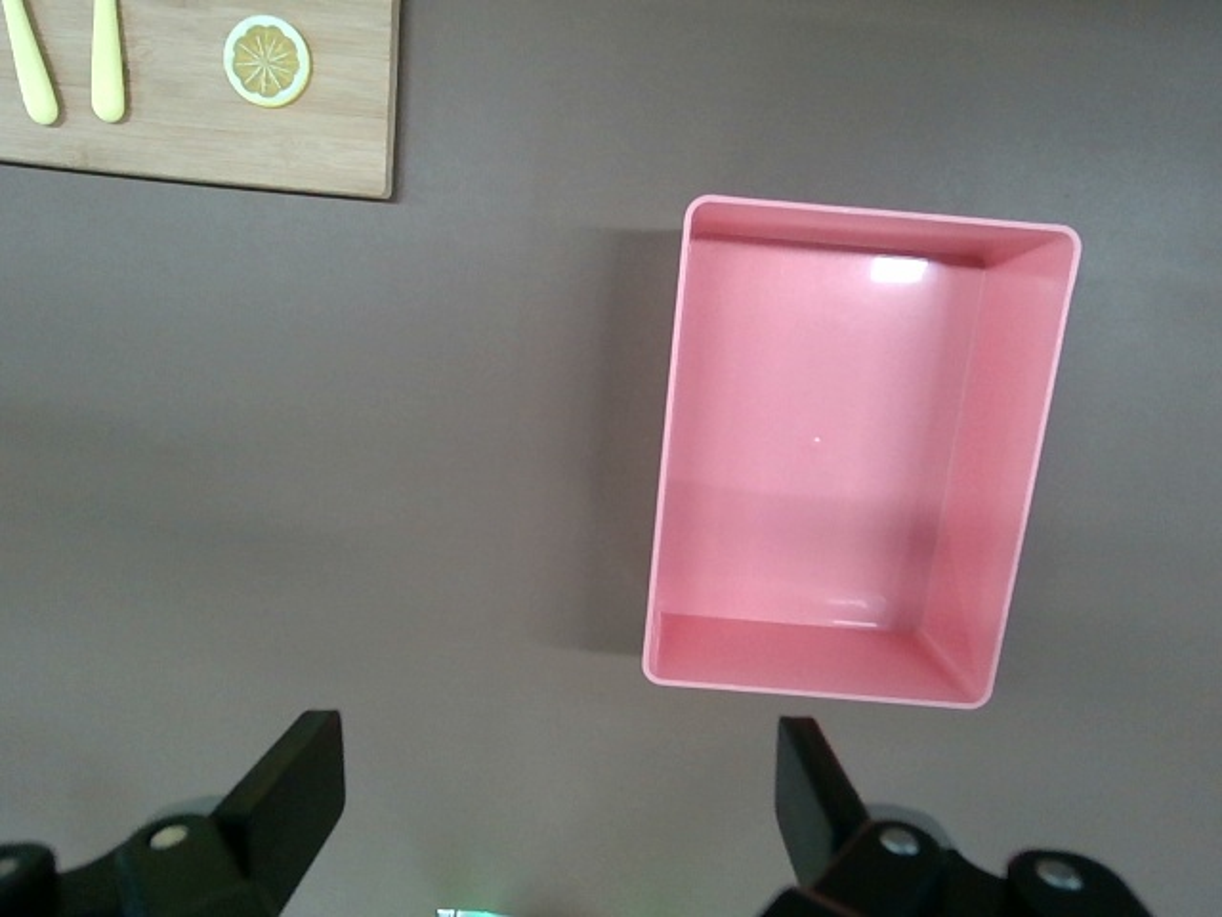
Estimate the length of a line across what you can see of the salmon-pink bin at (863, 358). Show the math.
Actual span ≈ 25.6 cm
Edges: (665, 436), (1036, 471)
Span in the image = √((1036 - 665)² + (471 - 436)²) = 373 px
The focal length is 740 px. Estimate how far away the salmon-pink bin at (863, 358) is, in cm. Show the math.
Distance from the camera = focal length · actual span / span in the image = 740 · 25.6 / 373 = 50.8 cm
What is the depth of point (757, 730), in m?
0.62
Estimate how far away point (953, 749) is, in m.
0.62
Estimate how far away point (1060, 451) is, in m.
0.57
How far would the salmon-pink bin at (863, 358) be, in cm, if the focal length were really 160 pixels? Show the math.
Distance from the camera = focal length · actual span / span in the image = 160 · 25.6 / 373 = 11.0 cm
